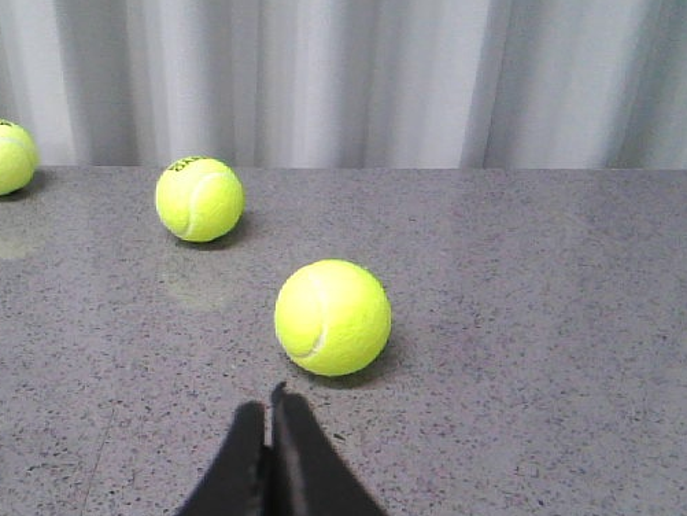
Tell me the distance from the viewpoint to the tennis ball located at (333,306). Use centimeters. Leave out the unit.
36.4

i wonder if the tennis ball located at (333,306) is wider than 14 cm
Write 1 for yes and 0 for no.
0

